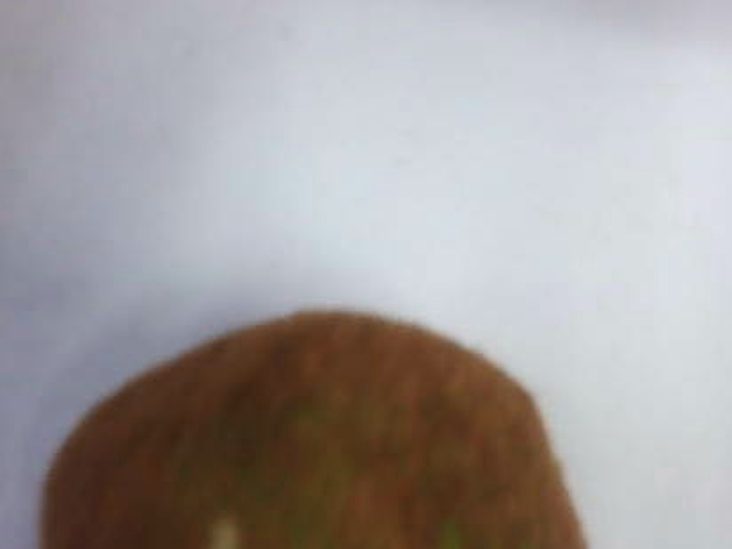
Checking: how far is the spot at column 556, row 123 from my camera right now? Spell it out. one hundred thirty-eight millimetres
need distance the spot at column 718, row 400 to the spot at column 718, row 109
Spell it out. fifty-two millimetres
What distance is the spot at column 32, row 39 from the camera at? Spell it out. one hundred thirty-one millimetres
